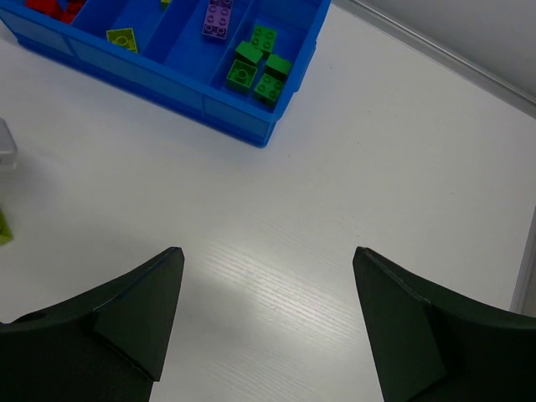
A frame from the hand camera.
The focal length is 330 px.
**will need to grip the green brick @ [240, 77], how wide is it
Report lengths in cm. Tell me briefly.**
The green brick @ [240, 77]: about 3.2 cm.

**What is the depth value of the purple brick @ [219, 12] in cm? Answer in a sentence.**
It's roughly 43.9 cm from the lens.

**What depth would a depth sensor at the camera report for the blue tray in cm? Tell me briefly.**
About 43.6 cm from the camera.

